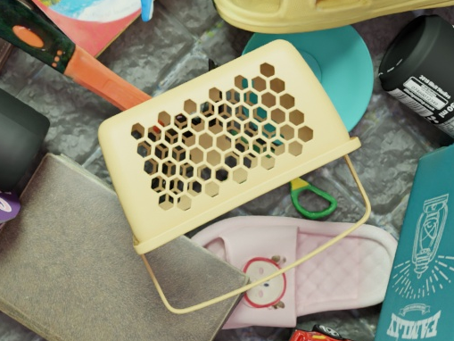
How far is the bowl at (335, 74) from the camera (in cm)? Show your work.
Edge pixels: (253, 34), (364, 114)
True size ≈ 12.3 cm
Size in the image = √((364 − 253)² + (114 − 34)²) = 137 px
Focal length ≈ 820 px
Distance from the camera = focal length × true size / size in the image = 820 × 12.3 / 137 = 73.6 cm
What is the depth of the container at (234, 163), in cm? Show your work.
Edge pixels: (132, 247), (358, 140)
True size ≈ 19.8 cm
Size in the image = √((358 − 132)² + (247 − 140)²) = 250 px
Distance from the camera = focal length × true size / size in the image = 820 × 19.8 / 250 = 64.9 cm
